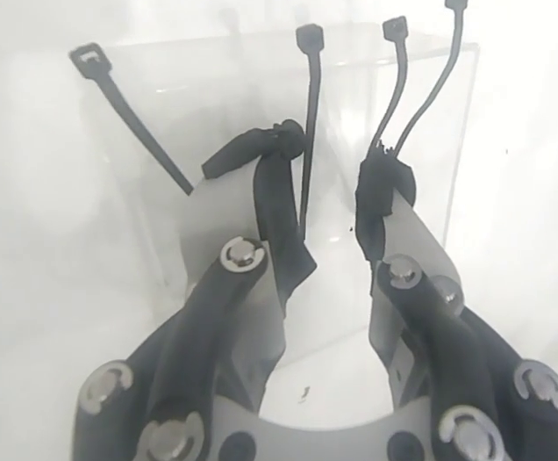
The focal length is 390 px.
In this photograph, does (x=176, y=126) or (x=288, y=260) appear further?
(x=176, y=126)

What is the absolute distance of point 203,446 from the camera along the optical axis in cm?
6.5

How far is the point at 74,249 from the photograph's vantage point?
0.430 feet

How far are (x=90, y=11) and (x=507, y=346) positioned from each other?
0.123 meters

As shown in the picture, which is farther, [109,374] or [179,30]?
[179,30]

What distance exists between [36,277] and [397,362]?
0.108 meters

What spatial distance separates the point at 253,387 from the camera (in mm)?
89

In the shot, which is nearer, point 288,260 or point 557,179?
point 288,260

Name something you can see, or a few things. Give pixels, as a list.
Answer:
- clear acrylic block (432, 154)

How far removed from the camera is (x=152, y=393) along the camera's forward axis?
7.6cm

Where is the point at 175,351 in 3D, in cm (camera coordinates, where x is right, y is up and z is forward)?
(-1.8, -2.1, 8.0)

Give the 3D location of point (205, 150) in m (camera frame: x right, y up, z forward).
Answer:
(-0.023, 0.027, 0.128)

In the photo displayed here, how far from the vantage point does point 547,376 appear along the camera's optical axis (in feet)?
0.237

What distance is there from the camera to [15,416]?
15.7cm

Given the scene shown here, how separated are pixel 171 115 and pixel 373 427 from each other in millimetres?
96

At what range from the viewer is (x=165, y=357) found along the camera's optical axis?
0.263ft

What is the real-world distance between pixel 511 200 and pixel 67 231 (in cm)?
21.7

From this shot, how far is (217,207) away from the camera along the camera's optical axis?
0.106 metres
